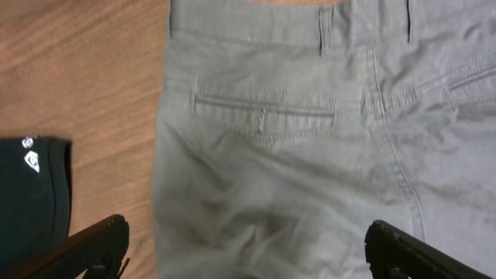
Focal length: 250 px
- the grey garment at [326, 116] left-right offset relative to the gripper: 7.6 centimetres to the right
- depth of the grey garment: 24.6 centimetres
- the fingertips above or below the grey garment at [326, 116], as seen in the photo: below
